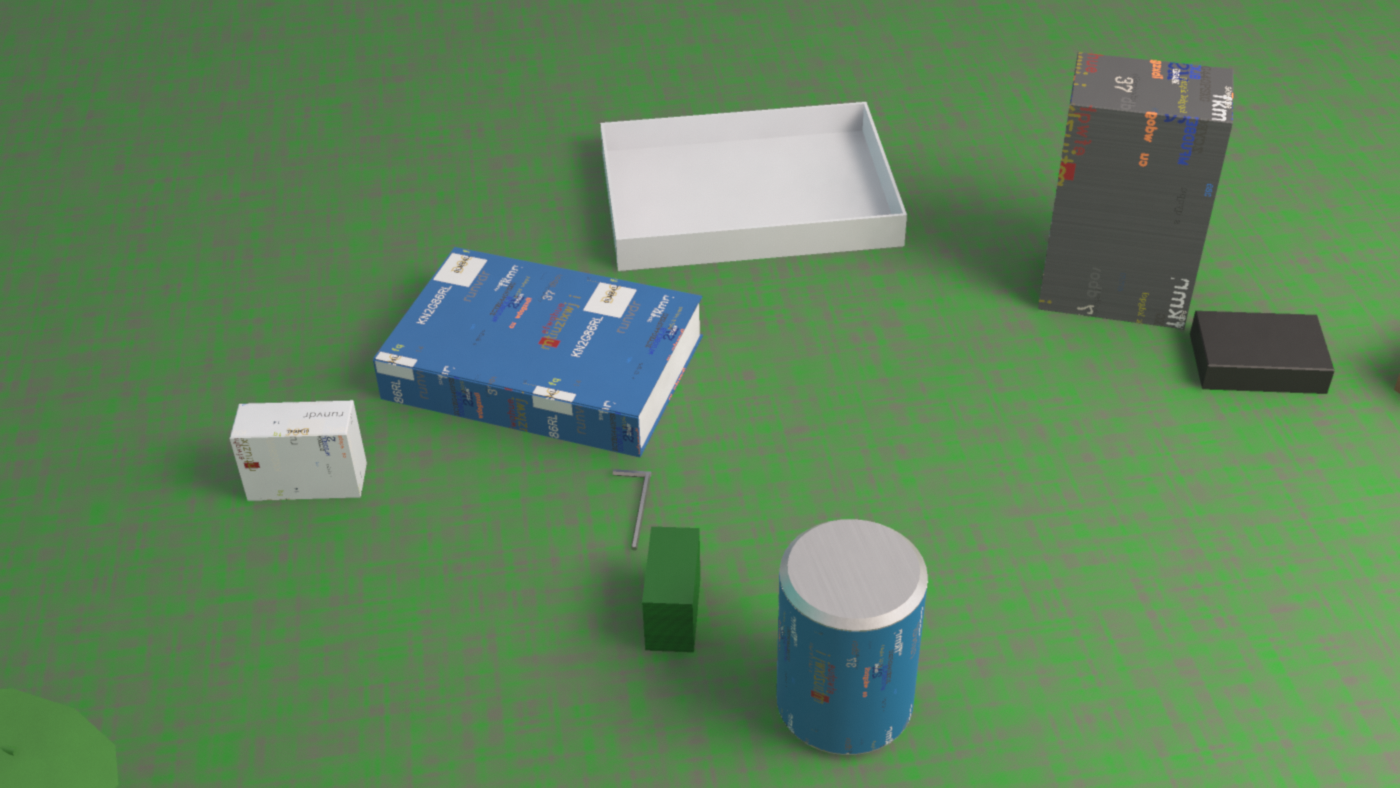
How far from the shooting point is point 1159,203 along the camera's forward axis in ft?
3.480

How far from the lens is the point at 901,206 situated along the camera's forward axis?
46.71 inches

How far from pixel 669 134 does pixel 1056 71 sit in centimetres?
33.9

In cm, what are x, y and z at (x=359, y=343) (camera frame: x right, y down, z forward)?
(-23.3, -3.5, 112.7)

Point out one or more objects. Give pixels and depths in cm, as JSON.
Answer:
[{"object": "can", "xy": [849, 635], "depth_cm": 80.0}, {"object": "box", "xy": [1136, 188], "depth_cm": 105.7}]

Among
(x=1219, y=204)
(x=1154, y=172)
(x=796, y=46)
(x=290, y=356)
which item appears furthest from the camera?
(x=796, y=46)

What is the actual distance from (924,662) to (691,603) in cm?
13.6

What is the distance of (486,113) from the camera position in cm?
133.9

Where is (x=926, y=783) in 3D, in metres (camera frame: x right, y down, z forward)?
(0.118, 0.203, 0.856)

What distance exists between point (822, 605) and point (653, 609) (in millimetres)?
130

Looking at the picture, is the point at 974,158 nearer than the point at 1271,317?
No

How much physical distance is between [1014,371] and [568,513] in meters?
0.315

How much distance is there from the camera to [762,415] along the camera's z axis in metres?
1.066

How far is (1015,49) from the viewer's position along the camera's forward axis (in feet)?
4.588

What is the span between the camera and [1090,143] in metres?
1.044

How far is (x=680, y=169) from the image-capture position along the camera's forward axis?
126.9cm

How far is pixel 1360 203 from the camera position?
122.6 centimetres

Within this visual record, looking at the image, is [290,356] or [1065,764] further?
[290,356]
